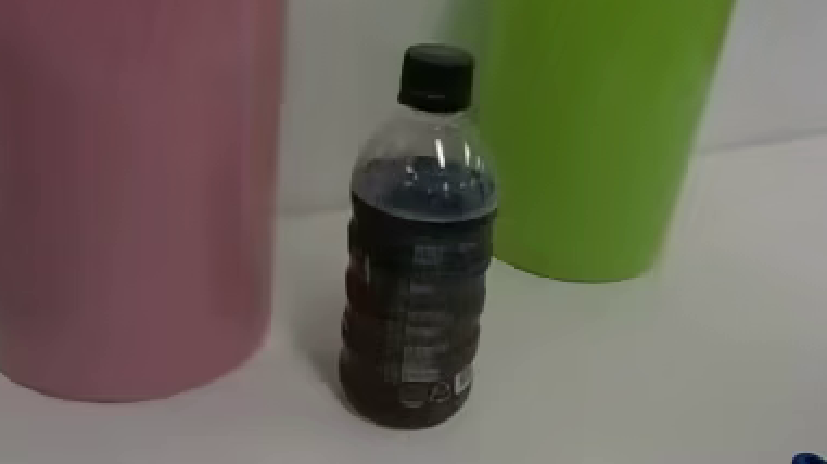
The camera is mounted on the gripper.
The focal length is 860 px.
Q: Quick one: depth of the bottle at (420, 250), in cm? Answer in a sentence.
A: The bottle at (420, 250) lies at roughly 37 centimeters from the camera.
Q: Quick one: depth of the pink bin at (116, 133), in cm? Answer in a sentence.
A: The pink bin at (116, 133) lies at roughly 35 centimeters from the camera.
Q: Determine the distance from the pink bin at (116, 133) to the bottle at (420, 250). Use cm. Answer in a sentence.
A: In the real scene, the pink bin at (116, 133) and the bottle at (420, 250) are separated by 13 centimeters, point to point.
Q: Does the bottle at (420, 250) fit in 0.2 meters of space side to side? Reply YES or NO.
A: YES
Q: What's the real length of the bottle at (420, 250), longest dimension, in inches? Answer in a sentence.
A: At full length, the bottle at (420, 250) measures close to 7 inches.
